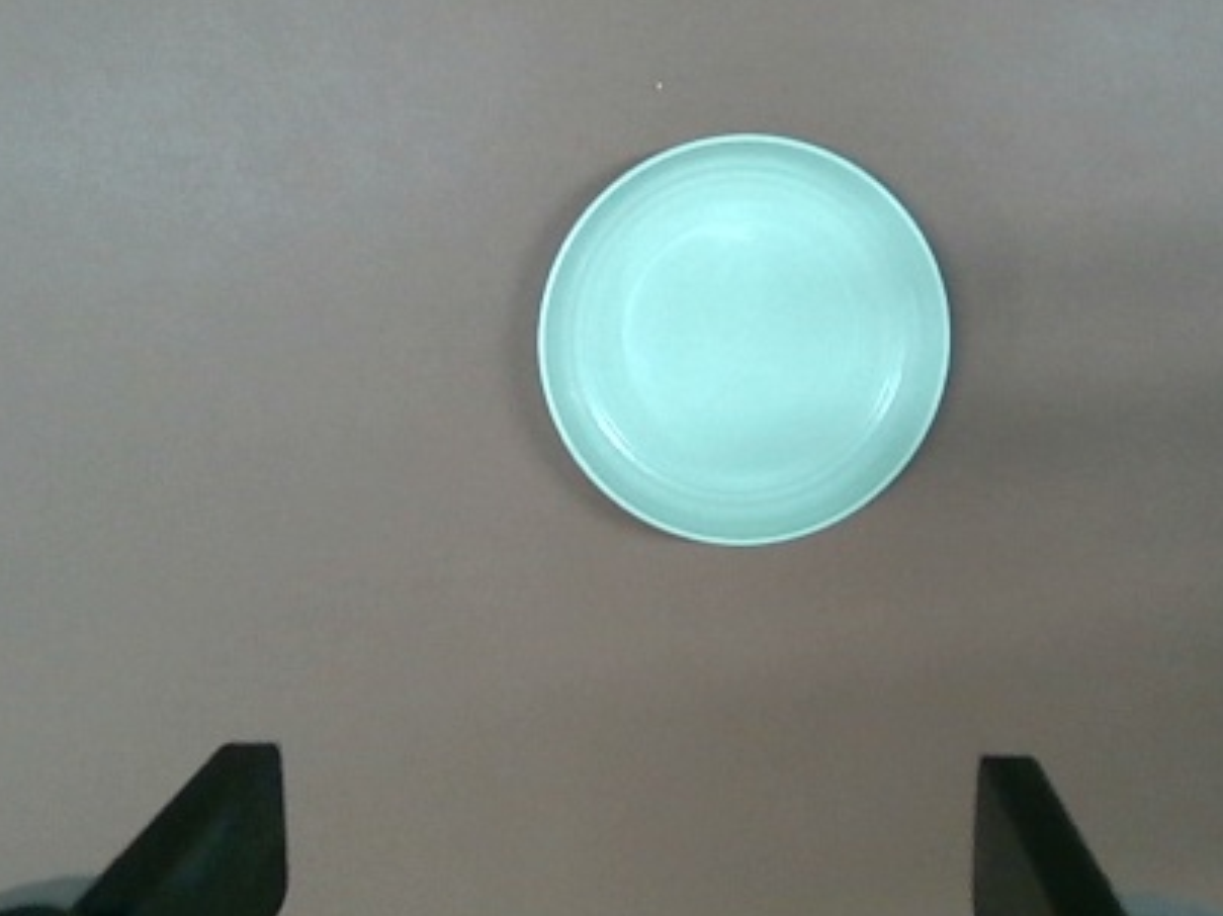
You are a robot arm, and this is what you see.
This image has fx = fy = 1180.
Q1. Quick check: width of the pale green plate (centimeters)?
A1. 17.8cm

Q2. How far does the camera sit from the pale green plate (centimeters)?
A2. 53.0cm

